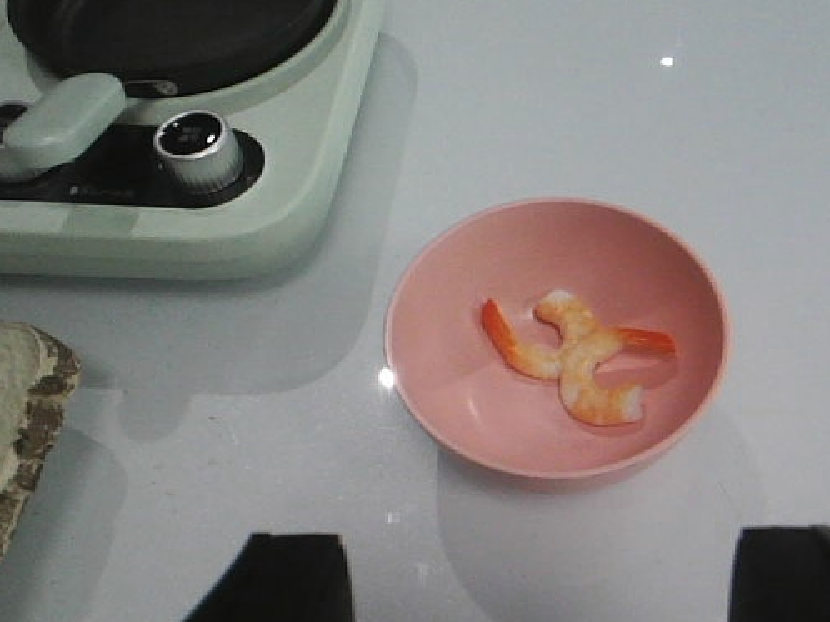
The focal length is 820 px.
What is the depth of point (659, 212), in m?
0.43
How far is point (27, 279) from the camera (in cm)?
41.6
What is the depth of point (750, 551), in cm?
10.5
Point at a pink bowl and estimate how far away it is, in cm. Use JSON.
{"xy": [500, 417], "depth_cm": 35.5}
